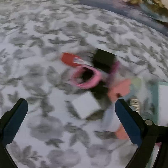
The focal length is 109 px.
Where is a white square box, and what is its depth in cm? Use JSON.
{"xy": [85, 105], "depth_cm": 19.3}
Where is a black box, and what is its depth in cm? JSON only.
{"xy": [104, 57], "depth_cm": 24.0}
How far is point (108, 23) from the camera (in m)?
0.336
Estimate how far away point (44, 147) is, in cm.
17.4
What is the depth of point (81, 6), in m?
0.385
